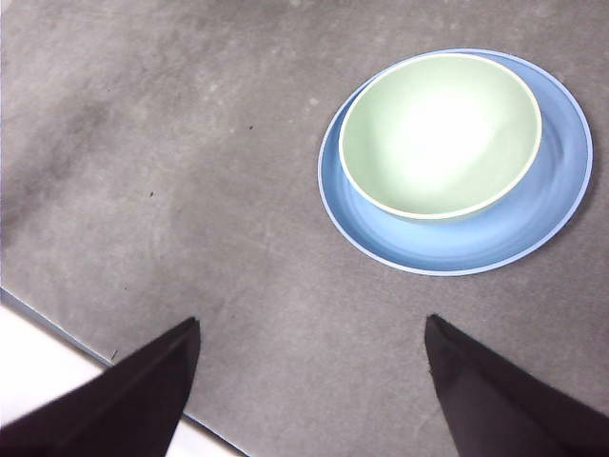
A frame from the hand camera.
From the camera's point of view, is pixel x=278, y=424 more than 70 cm away? Answer: no
Say how far pixel x=211, y=306 is from pixel x=278, y=424. Answer: around 11.2 cm
how far between pixel x=62, y=57 and pixel x=462, y=137 Answer: around 54.6 cm
Camera distance of pixel x=250, y=118? Answer: around 43.9 cm
In terms of distance from the camera, does pixel x=62, y=57 exceed pixel x=277, y=317? Answer: yes
the depth at pixel x=211, y=306? Answer: around 36.9 cm
